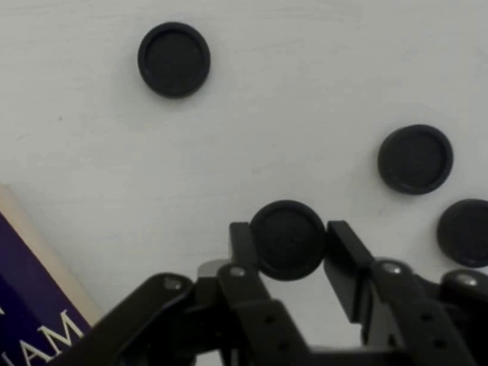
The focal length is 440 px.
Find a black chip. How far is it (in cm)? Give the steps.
Position in the image: (173, 54)
Opposite edges: (174, 22), (174, 97)
Apparent size = 97 − 22 = 75 px
Actual size ≈ 3.1 cm
Depth = focal length × actual size / apparent size = 440 × 3.1 / 75 = 18.2 cm
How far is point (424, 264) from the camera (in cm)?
20.2
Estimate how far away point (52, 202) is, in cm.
19.9
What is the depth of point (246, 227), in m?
0.160
